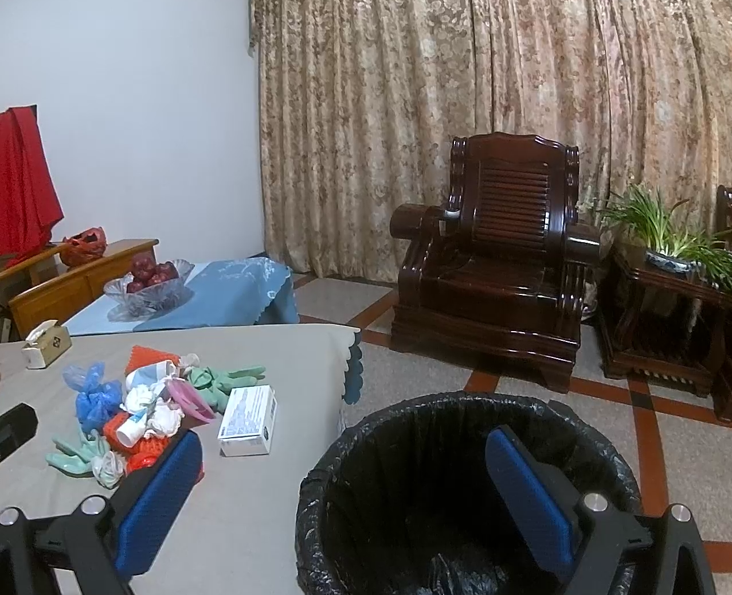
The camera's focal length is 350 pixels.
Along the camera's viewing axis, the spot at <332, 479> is 0.30m out.
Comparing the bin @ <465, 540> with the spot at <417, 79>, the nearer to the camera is the bin @ <465, 540>.
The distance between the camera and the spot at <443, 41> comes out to 1.66m.
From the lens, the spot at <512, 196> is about 1.67m away.
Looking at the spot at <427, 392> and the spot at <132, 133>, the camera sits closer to the spot at <427, 392>.
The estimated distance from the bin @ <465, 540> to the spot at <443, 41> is 2.29m.
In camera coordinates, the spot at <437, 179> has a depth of 2.02m.
